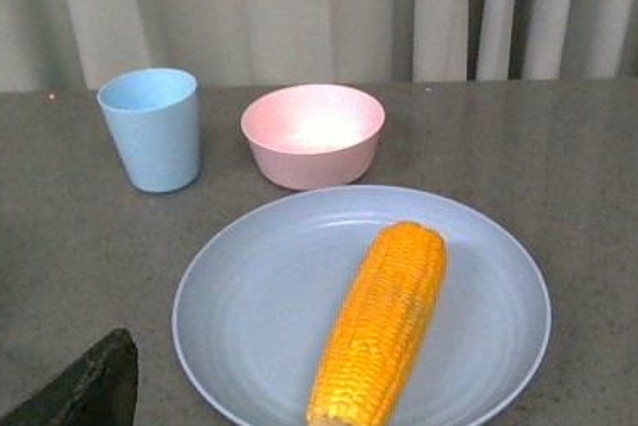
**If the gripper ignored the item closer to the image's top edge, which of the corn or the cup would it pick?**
the corn

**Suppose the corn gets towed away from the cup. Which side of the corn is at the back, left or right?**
left

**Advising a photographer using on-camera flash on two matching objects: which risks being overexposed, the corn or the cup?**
the corn

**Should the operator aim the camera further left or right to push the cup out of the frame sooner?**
right

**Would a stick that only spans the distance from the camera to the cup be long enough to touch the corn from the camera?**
yes

